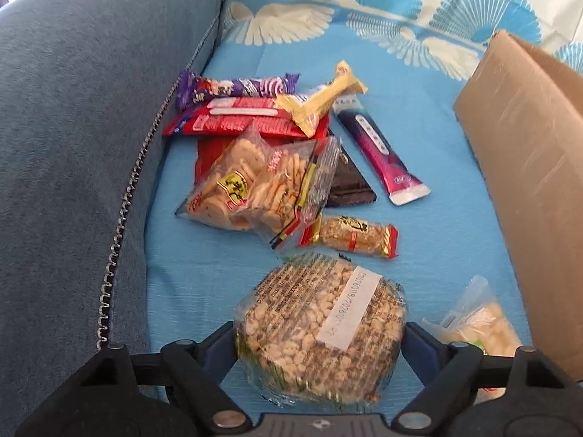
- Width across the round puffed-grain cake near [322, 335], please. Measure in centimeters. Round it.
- 7 cm
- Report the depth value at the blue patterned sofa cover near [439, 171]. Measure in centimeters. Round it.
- 28 cm
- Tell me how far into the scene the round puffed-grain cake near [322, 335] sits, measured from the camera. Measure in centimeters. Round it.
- 13 cm
